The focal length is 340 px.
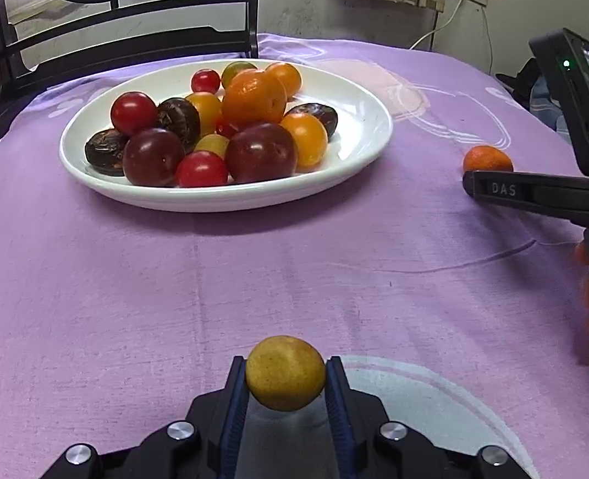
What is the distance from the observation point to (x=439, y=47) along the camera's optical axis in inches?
38.34

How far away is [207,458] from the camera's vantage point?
0.215 feet

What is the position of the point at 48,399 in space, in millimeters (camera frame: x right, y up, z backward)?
(-109, -66, -107)

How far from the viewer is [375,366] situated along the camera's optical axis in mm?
137

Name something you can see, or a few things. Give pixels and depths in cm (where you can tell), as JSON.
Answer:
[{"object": "mandarin", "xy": [487, 159], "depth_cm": 23.7}, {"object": "white plate", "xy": [357, 153]}, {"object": "dark wooden chair", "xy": [16, 65]}, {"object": "purple tablecloth", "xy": [71, 308], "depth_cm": 14.1}, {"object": "small yellow-green round fruit", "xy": [285, 372], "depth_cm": 10.0}]

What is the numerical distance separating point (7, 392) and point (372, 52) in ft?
1.872

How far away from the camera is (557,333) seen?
0.509ft

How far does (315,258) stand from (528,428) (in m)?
0.143

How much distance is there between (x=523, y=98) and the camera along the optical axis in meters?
0.875

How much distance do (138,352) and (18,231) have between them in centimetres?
14.1

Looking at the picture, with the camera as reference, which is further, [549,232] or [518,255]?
[549,232]

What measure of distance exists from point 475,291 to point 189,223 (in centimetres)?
16.9

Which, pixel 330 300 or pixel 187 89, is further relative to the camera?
pixel 187 89

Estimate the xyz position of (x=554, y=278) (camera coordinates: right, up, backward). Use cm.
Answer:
(18.5, -2.0, -18.8)

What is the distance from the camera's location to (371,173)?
9.51 inches

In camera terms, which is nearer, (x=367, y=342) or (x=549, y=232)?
(x=367, y=342)

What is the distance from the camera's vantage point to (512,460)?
0.055m

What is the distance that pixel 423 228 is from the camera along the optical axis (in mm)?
205
